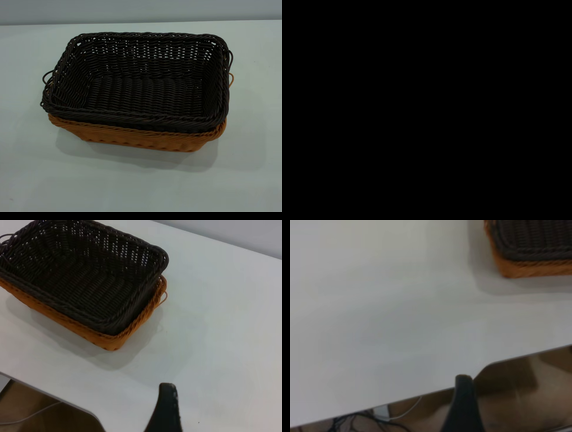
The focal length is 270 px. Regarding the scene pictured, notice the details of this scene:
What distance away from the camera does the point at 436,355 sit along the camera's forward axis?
0.475 m

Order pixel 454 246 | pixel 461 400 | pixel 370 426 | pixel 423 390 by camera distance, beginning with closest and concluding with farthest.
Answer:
pixel 461 400 < pixel 423 390 < pixel 454 246 < pixel 370 426

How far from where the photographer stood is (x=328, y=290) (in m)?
0.511

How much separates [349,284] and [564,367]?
112.5 cm

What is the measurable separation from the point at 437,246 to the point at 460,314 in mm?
151

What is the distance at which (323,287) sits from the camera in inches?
20.15

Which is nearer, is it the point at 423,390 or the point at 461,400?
the point at 461,400

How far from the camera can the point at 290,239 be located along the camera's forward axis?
1.781 feet

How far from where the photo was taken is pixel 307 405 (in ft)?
1.465

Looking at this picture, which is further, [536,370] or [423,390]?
[536,370]

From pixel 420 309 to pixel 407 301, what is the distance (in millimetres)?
31

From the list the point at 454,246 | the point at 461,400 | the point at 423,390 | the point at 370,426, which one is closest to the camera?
the point at 461,400

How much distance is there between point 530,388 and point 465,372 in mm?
901

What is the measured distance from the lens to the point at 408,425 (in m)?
1.172

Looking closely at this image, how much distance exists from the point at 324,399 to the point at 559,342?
0.417 metres

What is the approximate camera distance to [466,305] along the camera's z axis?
0.506 meters

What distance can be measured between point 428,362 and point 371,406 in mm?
118

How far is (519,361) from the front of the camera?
1290mm

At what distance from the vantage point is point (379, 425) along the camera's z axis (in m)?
1.171

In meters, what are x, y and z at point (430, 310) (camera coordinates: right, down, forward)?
(-0.007, -0.034, 0.501)

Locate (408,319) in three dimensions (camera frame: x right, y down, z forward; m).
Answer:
(-0.047, -0.018, 0.495)

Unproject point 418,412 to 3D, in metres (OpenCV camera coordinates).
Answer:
(-0.068, 0.366, 1.186)

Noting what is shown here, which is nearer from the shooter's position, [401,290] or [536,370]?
[401,290]
